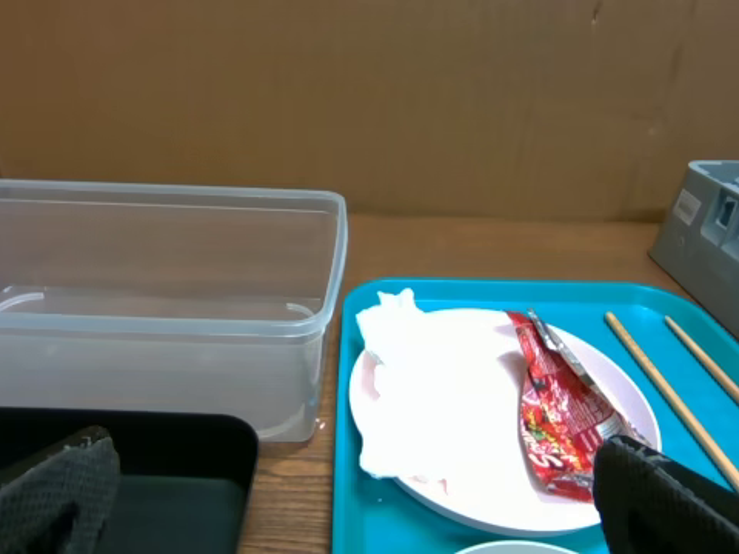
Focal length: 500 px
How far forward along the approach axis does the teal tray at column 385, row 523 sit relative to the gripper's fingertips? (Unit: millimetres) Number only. 106
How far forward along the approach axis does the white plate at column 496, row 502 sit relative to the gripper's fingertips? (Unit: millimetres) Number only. 114
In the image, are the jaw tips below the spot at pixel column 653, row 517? no
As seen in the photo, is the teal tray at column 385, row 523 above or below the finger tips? below
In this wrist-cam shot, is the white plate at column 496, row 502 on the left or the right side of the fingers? right
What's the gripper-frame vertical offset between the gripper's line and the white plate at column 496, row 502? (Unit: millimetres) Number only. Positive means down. +150
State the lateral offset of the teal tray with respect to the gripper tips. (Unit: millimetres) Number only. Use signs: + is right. +14
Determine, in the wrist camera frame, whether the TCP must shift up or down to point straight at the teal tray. down
